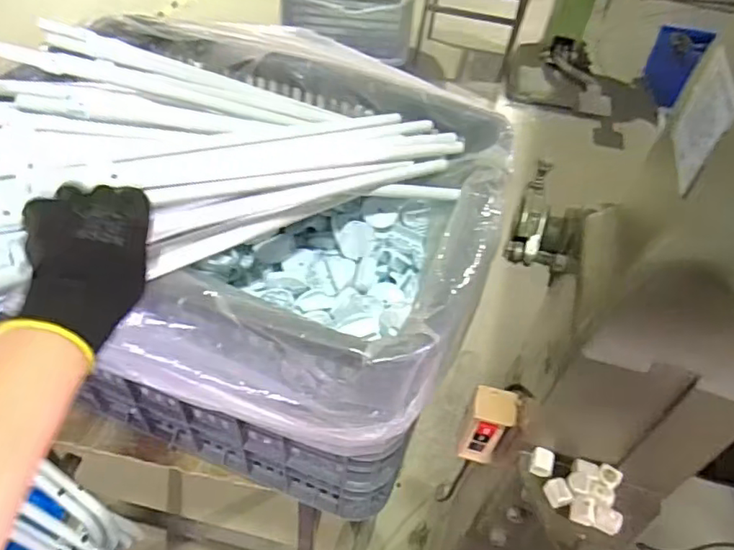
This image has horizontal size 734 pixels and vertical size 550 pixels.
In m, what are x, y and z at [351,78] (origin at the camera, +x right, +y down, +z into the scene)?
(-0.021, -0.268, 0.781)

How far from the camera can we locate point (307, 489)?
0.766m

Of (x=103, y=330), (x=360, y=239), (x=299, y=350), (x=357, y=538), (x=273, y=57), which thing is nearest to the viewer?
(x=103, y=330)

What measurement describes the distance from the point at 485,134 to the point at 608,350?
40.2 centimetres

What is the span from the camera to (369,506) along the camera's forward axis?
2.470 feet

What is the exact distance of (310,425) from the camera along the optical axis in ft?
1.887

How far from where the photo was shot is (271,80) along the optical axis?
2.770 feet

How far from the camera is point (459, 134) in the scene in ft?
2.585

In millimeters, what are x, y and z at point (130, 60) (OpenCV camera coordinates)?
(-318, -290, 777)

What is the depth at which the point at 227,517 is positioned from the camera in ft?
4.901

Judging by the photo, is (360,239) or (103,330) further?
(360,239)

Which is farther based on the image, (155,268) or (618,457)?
(618,457)

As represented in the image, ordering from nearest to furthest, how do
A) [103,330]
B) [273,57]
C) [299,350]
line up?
[103,330] → [299,350] → [273,57]

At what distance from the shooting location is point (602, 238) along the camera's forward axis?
559 mm

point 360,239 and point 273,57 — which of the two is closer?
point 360,239

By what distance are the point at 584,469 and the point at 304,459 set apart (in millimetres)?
331

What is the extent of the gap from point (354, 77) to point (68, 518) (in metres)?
0.779

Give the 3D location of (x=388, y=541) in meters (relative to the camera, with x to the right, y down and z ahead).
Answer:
(0.051, 0.626, 1.340)

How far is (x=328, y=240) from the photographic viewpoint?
0.769m

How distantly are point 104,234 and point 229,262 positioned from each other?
0.287 m

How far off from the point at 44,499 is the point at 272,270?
509 millimetres

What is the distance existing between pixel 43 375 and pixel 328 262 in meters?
0.419

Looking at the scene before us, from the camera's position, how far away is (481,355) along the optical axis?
1.994 metres
